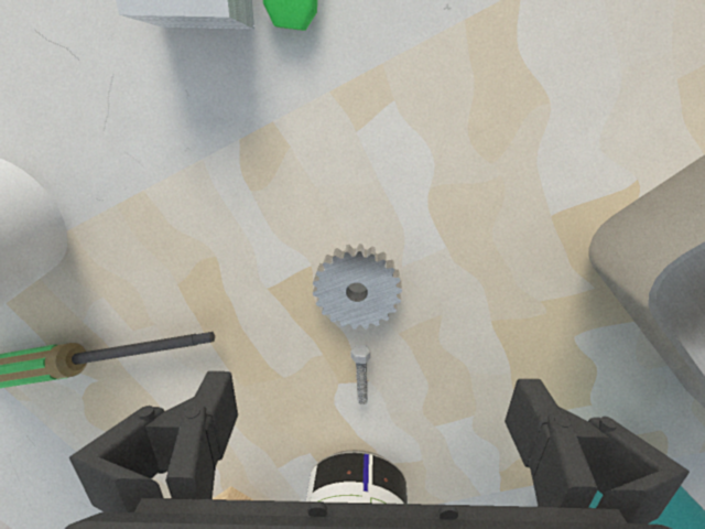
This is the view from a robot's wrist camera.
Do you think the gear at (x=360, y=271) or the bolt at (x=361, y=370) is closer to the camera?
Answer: gear
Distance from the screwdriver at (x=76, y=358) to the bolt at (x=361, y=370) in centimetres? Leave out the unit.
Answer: 15.8
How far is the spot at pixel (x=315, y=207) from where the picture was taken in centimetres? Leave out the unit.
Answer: 16.2
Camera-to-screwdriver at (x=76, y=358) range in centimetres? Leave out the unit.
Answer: 19.6
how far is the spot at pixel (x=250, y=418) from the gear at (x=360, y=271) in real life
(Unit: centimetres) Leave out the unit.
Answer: 13.3
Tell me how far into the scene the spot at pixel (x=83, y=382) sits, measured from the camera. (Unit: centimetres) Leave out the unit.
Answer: 22.3
